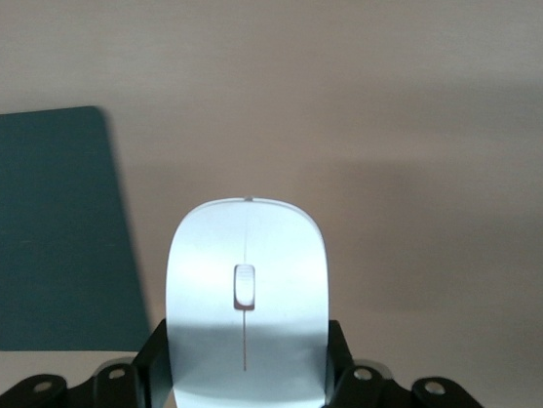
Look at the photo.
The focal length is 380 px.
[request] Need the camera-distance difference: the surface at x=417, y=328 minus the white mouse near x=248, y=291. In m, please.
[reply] Looks like 0.168 m.
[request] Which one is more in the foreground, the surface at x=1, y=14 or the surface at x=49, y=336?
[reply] The surface at x=1, y=14 is in front.
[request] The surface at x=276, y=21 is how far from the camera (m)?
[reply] 0.242 m or so.
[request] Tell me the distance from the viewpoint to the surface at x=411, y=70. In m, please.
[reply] Roughly 0.243 m from the viewpoint.
